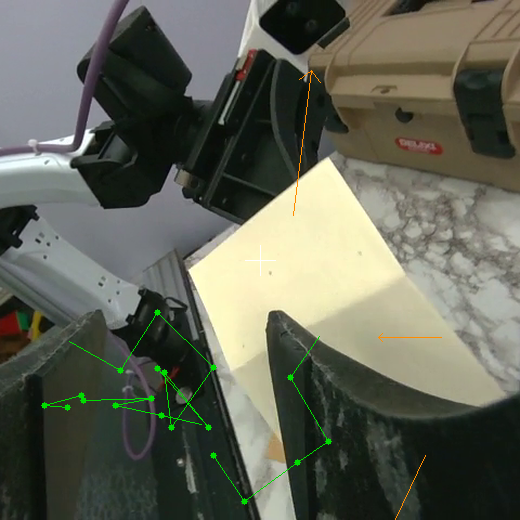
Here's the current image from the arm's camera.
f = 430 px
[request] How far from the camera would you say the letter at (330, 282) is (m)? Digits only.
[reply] 0.211
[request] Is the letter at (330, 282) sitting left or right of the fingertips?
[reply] right
